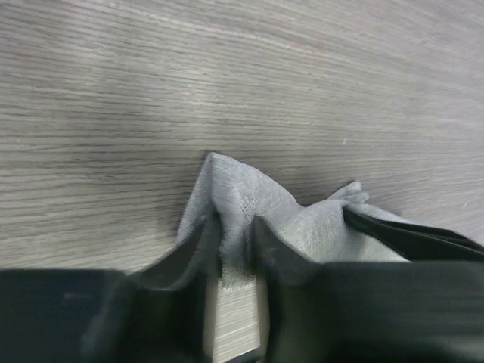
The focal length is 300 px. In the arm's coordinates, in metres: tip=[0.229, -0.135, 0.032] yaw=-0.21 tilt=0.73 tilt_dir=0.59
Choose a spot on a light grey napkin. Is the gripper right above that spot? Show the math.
Light grey napkin: at (231, 187)
Going straight down, the gripper lands at: (236, 219)
Error right in the image ≈ 0.003 m
Error up in the image ≈ 0.015 m
Image right, in the arm's axes = (cos(yaw), sin(yaw)) = (cos(-0.21), sin(-0.21)) = (0.978, -0.208)
Image up, in the arm's axes = (-sin(yaw), cos(yaw)) = (0.208, 0.978)
Move = error right × image right + error up × image up = 0.003 × (0.978, -0.208) + 0.015 × (0.208, 0.978) = (0.006, 0.014) m
Target = tip + move = (0.229, -0.135) + (0.006, 0.014) = (0.235, -0.121) m
Distance to move = √(0.006² + 0.014²) = 0.015 m
Lined up (within 0.02 m)? 0.015 < 0.02, so yes
